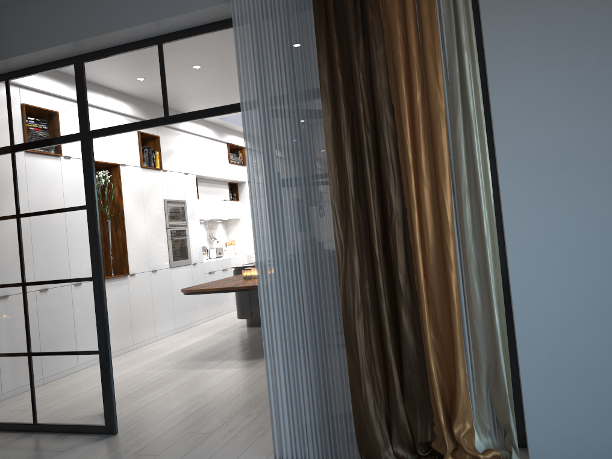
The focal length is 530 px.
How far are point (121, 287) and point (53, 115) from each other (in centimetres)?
328

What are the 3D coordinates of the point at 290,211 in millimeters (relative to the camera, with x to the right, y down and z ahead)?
(-92, -106, 3067)

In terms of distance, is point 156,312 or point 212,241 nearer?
point 156,312

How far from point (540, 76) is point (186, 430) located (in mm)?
3118

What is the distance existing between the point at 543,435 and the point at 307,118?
6.75 ft

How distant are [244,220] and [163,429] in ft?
23.2

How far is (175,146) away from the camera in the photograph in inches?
324

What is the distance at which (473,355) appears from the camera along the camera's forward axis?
2734mm

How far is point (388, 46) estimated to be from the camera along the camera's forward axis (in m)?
2.83

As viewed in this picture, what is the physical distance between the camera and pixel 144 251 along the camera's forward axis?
7240 millimetres

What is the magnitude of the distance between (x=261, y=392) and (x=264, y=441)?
1.06 m

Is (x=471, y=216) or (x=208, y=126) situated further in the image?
(x=208, y=126)

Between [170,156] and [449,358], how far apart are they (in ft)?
20.6

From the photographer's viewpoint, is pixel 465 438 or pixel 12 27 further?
pixel 12 27

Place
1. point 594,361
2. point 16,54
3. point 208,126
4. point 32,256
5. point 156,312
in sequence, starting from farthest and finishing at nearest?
point 208,126
point 156,312
point 32,256
point 16,54
point 594,361

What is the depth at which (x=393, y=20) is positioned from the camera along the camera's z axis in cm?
277

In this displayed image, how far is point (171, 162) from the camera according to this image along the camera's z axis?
26.5ft

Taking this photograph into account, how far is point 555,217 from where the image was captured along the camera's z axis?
104 inches

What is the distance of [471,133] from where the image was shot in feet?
8.71

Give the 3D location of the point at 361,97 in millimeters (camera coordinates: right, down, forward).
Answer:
(293, -697, 2796)

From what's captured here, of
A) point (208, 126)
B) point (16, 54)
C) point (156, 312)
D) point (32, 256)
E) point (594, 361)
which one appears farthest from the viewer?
point (208, 126)

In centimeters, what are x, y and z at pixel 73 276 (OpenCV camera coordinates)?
(-168, 34, 387)

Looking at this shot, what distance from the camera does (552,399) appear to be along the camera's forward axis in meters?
2.68
